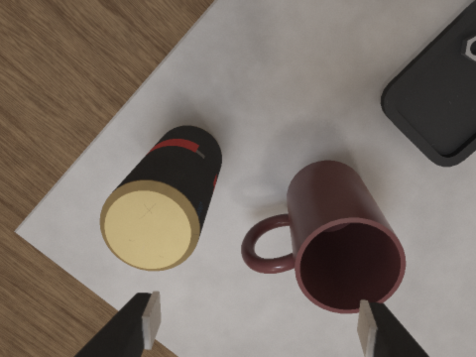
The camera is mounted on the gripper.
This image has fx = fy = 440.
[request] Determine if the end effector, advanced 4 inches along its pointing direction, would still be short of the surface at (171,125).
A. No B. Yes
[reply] B.
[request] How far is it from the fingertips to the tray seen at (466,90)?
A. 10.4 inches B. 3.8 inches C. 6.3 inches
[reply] A.
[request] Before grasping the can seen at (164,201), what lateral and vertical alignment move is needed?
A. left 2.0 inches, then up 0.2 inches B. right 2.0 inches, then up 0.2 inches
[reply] A.
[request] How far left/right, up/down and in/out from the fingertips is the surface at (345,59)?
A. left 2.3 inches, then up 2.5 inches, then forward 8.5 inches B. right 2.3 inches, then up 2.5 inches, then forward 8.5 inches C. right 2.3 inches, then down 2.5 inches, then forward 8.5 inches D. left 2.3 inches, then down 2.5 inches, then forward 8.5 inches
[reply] B.
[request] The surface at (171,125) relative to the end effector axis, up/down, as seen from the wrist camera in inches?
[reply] Up 0.5 inches
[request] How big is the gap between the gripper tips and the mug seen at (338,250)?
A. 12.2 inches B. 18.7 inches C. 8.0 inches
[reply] C.
